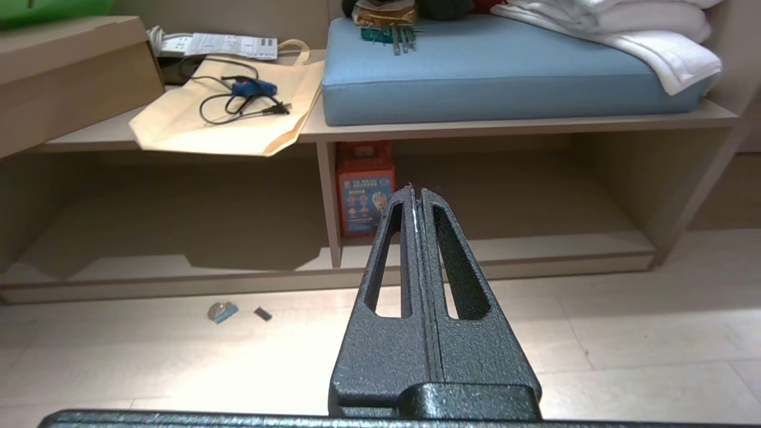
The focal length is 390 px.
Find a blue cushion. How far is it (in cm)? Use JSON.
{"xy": [492, 69], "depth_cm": 66.5}
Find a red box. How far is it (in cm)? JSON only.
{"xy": [365, 180], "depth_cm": 87.2}
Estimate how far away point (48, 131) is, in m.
0.647
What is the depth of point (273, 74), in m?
0.862
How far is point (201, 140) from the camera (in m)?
0.637
